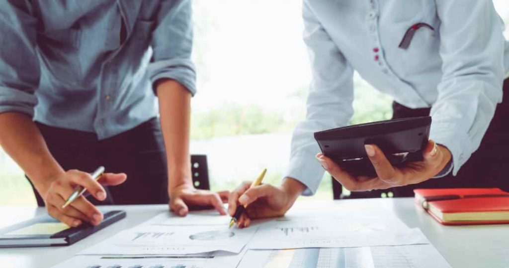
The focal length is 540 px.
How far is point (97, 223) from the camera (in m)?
1.005
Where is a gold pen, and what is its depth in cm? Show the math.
Location: (243, 207)
Edge pixels: (229, 228), (266, 168)
Size in the image = √((266 − 229)² + (228 − 168)²) = 70 px
Actual size ≈ 12.9 cm
Distance from the camera = focal length × actual size / size in the image = 540 × 12.9 / 70 = 99.5 cm
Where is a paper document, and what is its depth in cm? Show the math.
Location: (336, 233)
Edge pixels: (254, 237), (420, 232)
Size in the image = √((420 − 254)² + (237 − 232)²) = 166 px
Actual size ≈ 27.4 cm
Distance from the camera = focal length × actual size / size in the image = 540 × 27.4 / 166 = 89.1 cm
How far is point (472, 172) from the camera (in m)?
1.285
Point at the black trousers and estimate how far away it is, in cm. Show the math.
Location: (116, 159)
Edge pixels: (45, 141), (167, 175)
Size in the image = √((167 − 45)² + (175 − 141)²) = 127 px
Actual size ≈ 33.0 cm
Distance from the camera = focal length × actual size / size in the image = 540 × 33.0 / 127 = 140.3 cm
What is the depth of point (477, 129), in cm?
103.6
